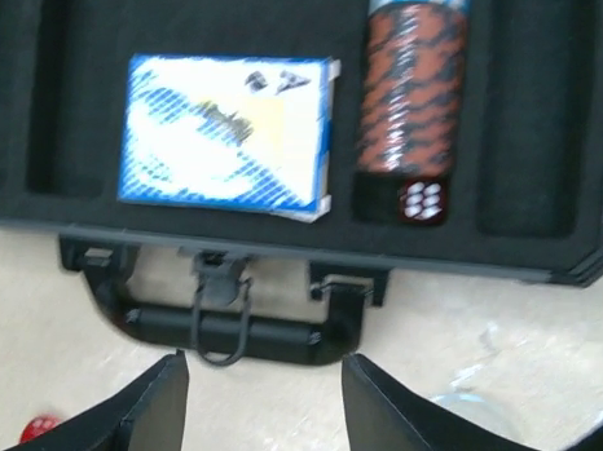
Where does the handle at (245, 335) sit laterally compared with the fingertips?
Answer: 1.0 centimetres to the left
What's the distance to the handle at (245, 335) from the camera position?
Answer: 27.6 centimetres
